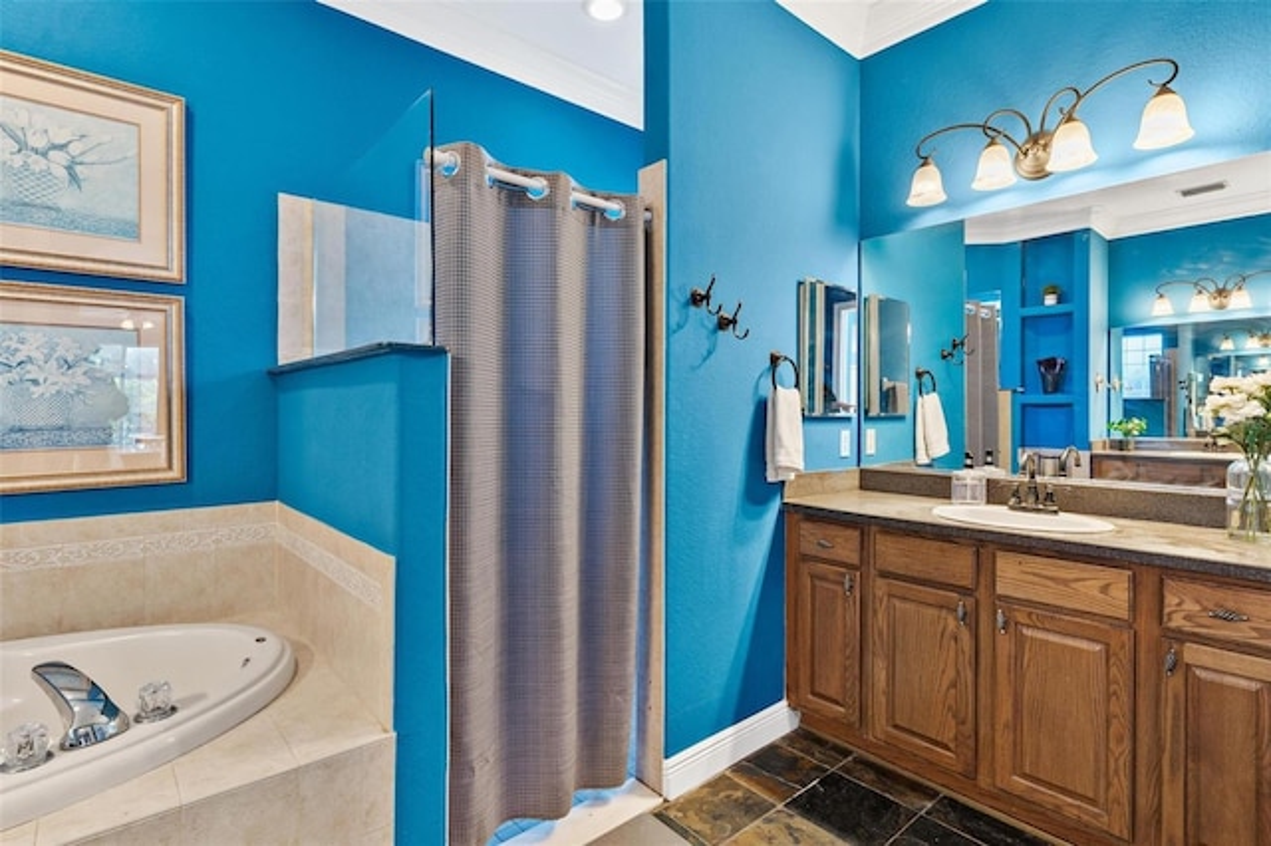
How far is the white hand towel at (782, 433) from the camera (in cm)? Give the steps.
Opposite edges: (783, 386), (783, 481)
Physical size ≈ 35.4 cm
Size in the image = 481 - 386 = 95 px
Focal length ≈ 620 px
Depth = focal length * physical size / size in the image = 620 * 35.4 / 95 = 231.0 cm
